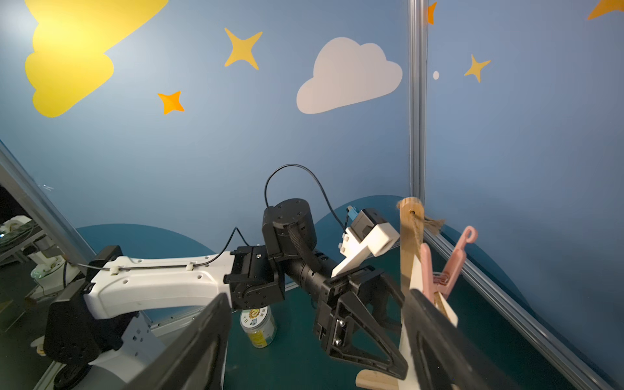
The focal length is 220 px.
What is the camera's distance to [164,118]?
0.507 metres

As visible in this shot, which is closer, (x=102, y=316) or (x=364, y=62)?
(x=102, y=316)

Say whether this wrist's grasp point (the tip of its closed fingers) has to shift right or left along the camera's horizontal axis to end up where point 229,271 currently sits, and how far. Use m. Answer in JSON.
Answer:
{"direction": "left", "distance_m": 0.114}

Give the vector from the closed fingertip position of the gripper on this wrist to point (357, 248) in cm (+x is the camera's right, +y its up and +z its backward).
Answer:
(5.0, -1.7, -14.6)

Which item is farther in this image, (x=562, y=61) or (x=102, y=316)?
(x=562, y=61)

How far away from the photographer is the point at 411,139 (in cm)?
67.2

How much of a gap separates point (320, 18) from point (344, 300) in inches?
21.48

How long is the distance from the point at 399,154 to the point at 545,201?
13.74 inches

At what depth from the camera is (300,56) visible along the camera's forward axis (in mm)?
526

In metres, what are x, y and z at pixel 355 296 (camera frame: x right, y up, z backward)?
(0.048, -0.116, -0.238)

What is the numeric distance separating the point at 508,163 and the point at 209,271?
22.95 inches

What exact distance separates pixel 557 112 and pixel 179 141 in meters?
0.745

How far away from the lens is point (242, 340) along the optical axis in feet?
2.073

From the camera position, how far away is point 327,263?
0.966 feet

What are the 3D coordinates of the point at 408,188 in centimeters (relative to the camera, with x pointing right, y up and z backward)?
(33.1, -1.7, -75.2)

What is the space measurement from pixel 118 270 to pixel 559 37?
70.8cm

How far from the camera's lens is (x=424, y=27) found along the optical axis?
54.3 cm

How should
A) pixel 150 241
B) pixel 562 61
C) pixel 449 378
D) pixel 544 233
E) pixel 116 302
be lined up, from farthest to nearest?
1. pixel 150 241
2. pixel 544 233
3. pixel 562 61
4. pixel 116 302
5. pixel 449 378

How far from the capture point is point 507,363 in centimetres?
46.0

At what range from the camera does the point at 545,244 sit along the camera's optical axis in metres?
0.424

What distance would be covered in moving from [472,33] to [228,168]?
62.1 centimetres

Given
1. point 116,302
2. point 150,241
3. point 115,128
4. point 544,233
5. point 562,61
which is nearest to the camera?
point 116,302

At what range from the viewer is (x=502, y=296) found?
515mm

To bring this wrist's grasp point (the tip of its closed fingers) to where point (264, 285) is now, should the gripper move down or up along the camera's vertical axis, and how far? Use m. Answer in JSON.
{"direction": "down", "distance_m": 0.079}

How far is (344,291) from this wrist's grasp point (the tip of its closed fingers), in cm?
17.7

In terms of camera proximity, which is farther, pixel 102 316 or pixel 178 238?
pixel 178 238

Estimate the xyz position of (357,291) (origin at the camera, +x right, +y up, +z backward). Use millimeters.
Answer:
(51, -112, -242)
